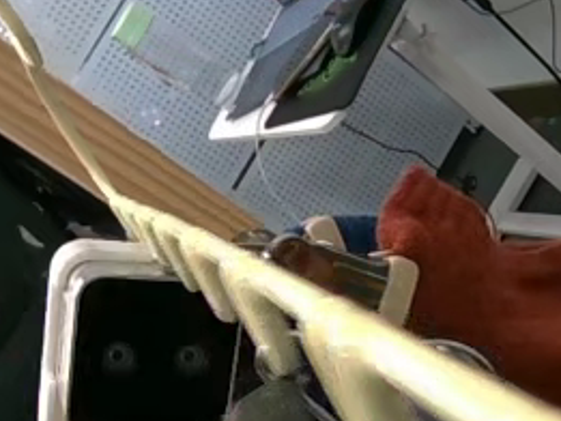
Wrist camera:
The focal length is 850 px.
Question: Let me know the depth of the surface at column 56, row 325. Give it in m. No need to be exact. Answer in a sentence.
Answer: The z-distance from the camera to the surface at column 56, row 325 is 0.20 m.

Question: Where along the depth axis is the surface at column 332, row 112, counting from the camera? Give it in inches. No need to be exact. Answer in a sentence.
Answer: In camera coordinates, the surface at column 332, row 112 has a depth of 43 in.

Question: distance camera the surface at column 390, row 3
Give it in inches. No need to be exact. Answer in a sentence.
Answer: The surface at column 390, row 3 lies at roughly 45 in from the camera.

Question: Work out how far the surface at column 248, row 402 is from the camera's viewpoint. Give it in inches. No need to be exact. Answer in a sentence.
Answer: The depth of the surface at column 248, row 402 is 3 in.

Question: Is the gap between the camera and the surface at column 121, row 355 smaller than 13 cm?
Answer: no

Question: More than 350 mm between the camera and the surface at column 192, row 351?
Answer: no

